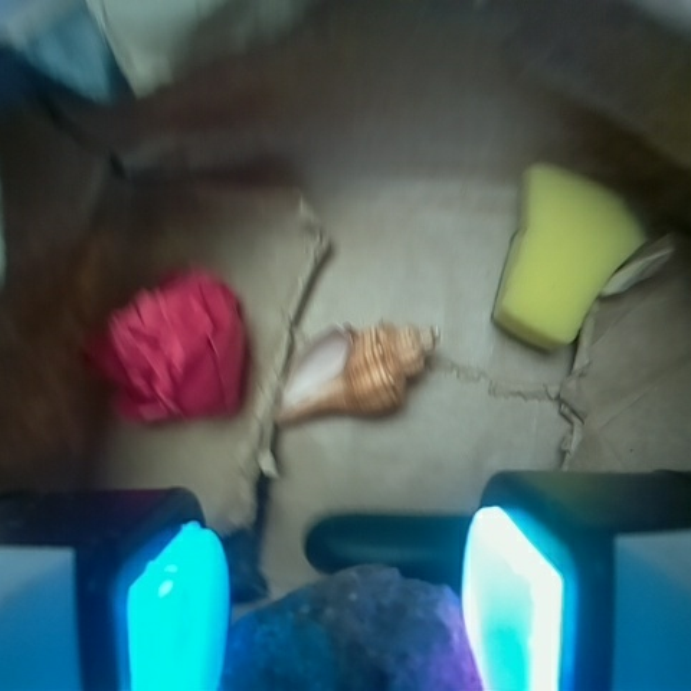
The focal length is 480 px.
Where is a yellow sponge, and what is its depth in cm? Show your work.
Location: (579, 231)
Opposite edges: (552, 347), (590, 182)
Span in the image = sqrt((590 - 552)^2 + (347 - 182)^2) = 169 px
Physical span ≈ 5.9 cm
Distance = focal length * physical span / span in the image = 480 * 5.9 / 169 = 16.8 cm
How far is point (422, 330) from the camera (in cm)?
16.3
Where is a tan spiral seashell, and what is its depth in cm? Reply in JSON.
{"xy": [354, 373], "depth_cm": 16.2}
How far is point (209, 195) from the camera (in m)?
0.20
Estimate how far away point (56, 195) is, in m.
0.19
